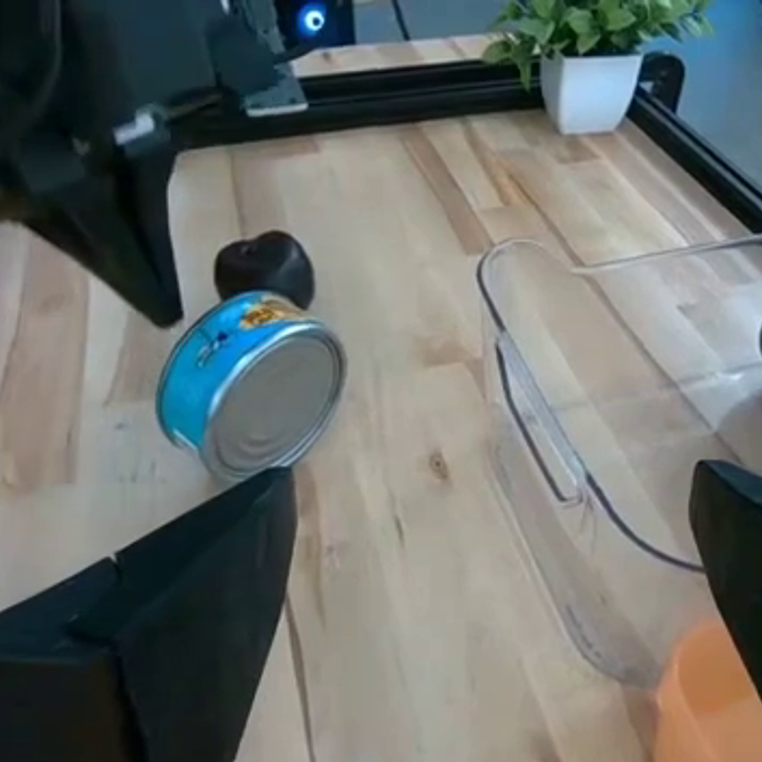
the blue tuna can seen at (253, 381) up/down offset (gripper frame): down: 4.6 centimeters
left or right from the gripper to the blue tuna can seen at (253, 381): left
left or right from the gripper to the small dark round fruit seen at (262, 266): left
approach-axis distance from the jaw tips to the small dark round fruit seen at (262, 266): 28.6 centimeters
